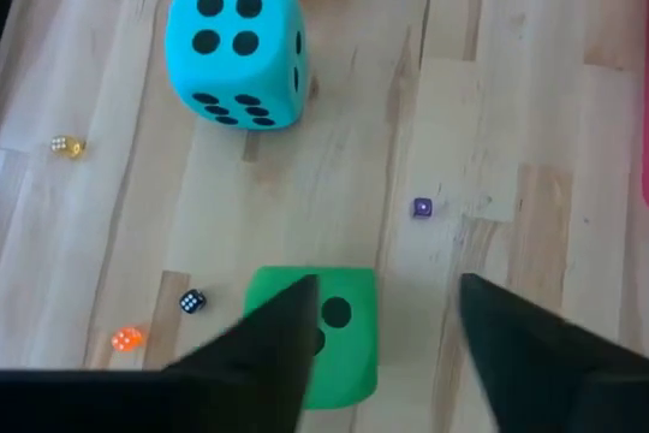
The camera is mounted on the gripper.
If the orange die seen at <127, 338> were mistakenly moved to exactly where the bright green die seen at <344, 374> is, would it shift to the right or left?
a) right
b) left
a) right
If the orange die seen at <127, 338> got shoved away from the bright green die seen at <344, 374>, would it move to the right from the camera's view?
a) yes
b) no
b) no
